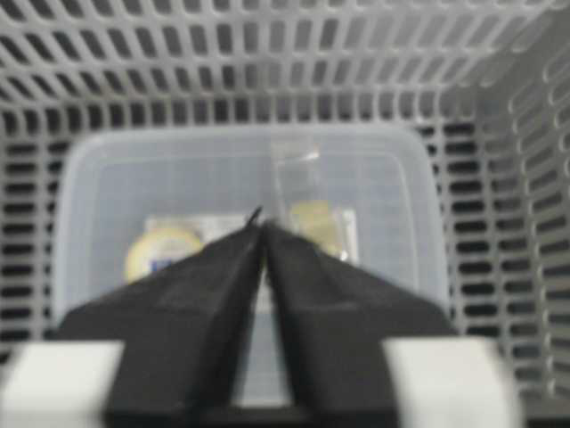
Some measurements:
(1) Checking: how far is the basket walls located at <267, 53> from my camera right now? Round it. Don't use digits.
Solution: Thirty-five centimetres
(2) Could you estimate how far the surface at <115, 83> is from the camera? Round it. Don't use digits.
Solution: Thirty-eight centimetres
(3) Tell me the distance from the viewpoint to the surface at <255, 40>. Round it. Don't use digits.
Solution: Thirty-five centimetres
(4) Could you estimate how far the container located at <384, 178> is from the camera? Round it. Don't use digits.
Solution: Thirty-two centimetres
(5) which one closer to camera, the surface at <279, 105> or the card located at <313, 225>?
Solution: The card located at <313, 225>
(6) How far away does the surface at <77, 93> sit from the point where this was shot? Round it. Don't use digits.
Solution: Thirty-nine centimetres
